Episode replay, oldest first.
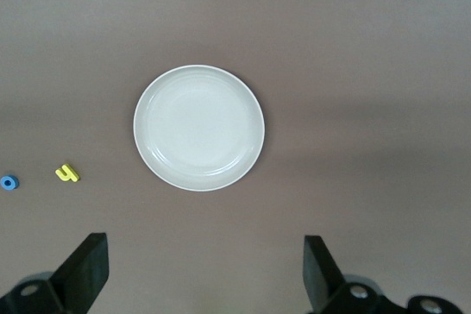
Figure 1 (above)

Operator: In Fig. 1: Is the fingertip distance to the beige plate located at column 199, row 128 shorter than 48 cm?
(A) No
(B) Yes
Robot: B
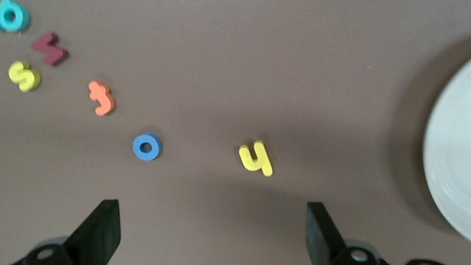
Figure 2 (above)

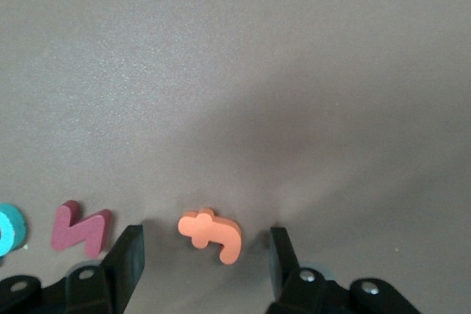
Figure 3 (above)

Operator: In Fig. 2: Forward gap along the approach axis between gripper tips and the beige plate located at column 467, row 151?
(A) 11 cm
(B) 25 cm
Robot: A
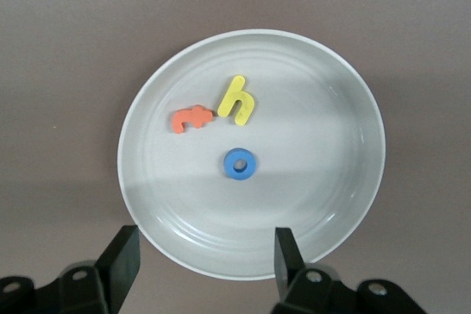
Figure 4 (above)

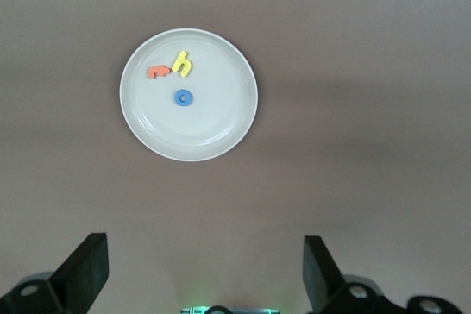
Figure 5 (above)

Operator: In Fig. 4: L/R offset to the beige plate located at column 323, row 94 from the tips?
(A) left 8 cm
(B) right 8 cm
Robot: B
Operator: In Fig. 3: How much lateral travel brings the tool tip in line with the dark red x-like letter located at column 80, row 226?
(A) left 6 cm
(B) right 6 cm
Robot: A
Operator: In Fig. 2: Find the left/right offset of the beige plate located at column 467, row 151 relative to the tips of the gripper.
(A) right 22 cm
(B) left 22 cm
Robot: A
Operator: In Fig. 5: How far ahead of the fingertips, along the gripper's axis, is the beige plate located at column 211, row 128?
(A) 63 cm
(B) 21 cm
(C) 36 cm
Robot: C
